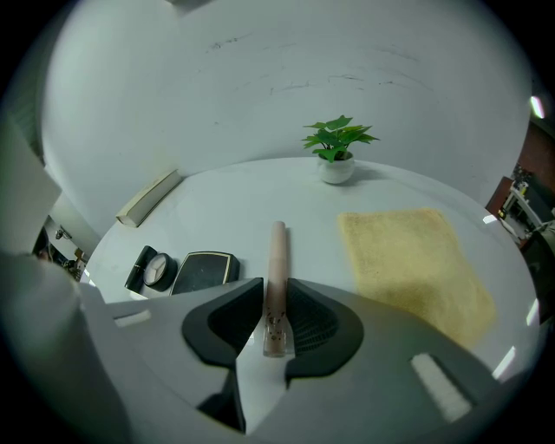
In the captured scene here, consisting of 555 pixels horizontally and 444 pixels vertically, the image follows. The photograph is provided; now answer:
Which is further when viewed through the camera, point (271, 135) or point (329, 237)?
point (271, 135)

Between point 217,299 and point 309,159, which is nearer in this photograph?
point 217,299

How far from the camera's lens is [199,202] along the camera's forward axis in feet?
0.825

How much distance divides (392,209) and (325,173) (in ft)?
0.357

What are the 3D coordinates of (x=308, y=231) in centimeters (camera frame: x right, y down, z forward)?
(3.6, 1.5, 15.0)

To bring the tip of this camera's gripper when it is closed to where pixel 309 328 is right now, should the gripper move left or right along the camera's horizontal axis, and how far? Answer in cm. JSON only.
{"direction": "right", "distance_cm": 2.8}

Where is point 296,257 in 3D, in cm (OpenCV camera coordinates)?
(1.9, 4.0, 13.1)

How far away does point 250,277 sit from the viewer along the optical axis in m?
0.123

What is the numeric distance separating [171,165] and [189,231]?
0.359 m

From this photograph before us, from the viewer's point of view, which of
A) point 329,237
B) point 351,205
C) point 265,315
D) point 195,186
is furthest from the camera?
point 195,186

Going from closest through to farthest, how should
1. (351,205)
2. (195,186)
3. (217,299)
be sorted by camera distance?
(217,299) → (351,205) → (195,186)

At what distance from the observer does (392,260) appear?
0.097 m

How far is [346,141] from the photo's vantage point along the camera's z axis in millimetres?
149

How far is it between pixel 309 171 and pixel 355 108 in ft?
0.707

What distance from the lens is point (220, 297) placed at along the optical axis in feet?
0.232

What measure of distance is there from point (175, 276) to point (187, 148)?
0.383m

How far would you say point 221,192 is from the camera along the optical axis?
10.16 inches

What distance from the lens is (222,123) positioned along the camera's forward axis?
0.287m

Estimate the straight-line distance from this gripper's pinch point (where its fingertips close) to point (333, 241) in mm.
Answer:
78

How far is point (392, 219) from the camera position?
12.8 centimetres

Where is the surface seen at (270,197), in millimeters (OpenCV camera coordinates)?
(-11, -35, 212)

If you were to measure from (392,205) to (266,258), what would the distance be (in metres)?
0.184

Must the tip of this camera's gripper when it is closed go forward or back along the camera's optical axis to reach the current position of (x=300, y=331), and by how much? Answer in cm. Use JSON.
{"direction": "back", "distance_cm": 2.7}

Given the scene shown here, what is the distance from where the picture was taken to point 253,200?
0.214 metres

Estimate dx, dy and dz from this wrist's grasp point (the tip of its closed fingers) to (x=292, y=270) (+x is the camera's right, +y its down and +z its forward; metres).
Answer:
(0.021, -0.002, 0.014)

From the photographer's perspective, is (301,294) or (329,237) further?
(329,237)

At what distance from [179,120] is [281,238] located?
0.438 meters
